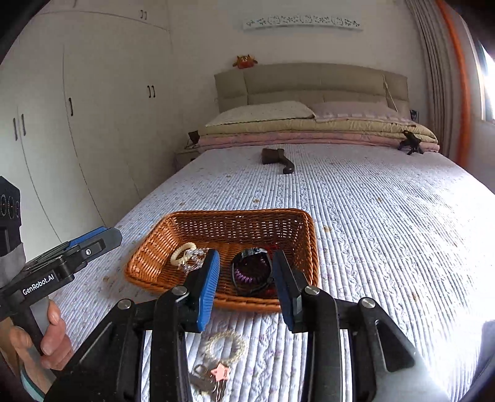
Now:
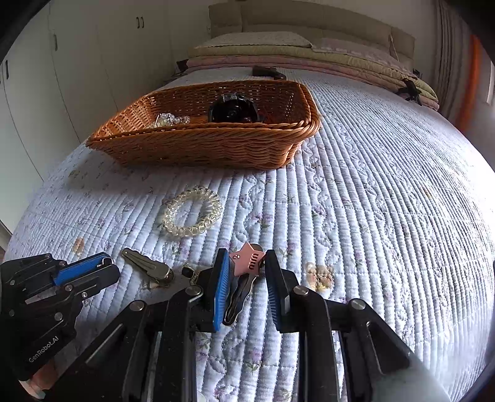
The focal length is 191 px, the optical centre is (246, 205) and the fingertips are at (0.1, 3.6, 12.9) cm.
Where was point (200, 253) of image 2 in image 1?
[234, 374]
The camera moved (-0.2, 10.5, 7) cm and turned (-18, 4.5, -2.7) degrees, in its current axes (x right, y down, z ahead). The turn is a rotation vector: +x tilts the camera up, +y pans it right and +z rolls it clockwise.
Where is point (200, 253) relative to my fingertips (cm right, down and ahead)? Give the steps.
Match in image 1: (234, 374)
Lens distortion: too large to triangulate
Depth by eye ≈ 14.2 cm
Right of the camera ≈ -3.6 cm
Down from the camera ≈ 3.7 cm
Offset = (right, down, depth) − fingertips = (-3.6, 3.7, 14.2) − (0.1, 3.6, 12.9) = (-3.7, 0.1, 1.3) cm
Is that point where the fingertips would close? maybe
